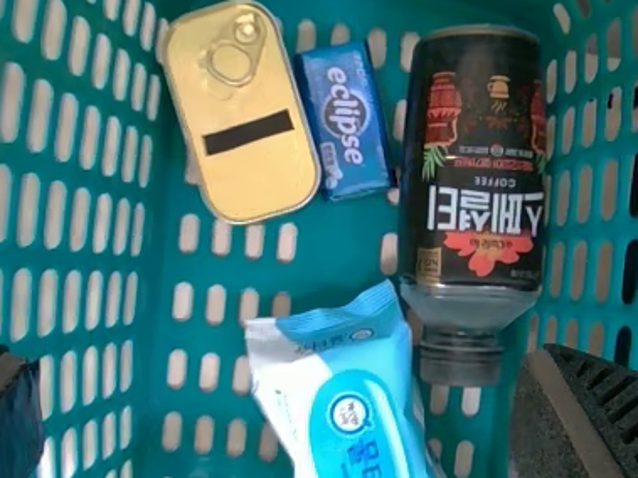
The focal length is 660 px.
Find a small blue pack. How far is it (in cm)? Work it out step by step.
Pixel: (334, 76)
Opposite edges: (328, 48), (362, 194)
Size in pixels = sqrt((362 - 328)**2 + (194 - 48)**2) = 150 px
Real size ~ 7.5 cm
Distance from the camera = focal length * real size / size in pixels = 660 * 7.5 / 150 = 33.0 cm
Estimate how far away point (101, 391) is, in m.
0.306
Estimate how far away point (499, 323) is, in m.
0.307
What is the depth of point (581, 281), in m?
0.281
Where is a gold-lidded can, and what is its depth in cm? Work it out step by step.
Pixel: (226, 63)
Opposite edges: (208, 7), (274, 215)
Size in pixels = sqrt((274 - 208)**2 + (215 - 7)**2) = 218 px
Real size ~ 10.1 cm
Distance from the camera = focal length * real size / size in pixels = 660 * 10.1 / 218 = 30.6 cm
